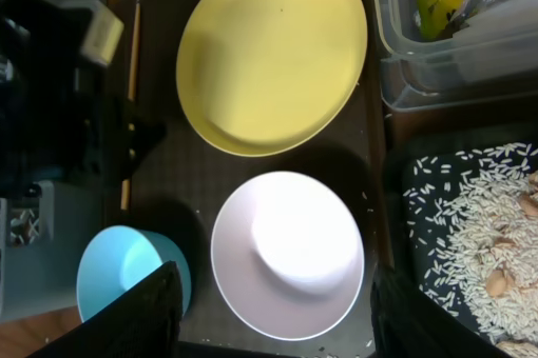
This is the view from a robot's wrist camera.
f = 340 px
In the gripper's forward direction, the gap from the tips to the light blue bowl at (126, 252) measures 21 centimetres.
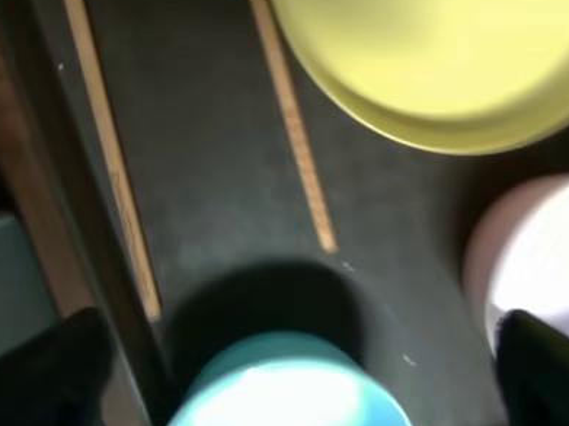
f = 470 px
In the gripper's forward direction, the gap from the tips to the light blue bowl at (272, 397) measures 9 centimetres.
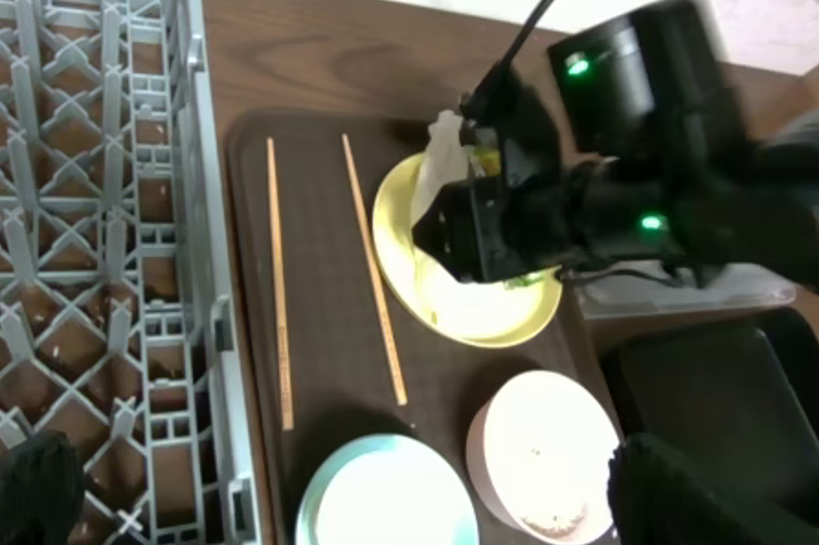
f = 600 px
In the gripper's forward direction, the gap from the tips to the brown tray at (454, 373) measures 32 centimetres.
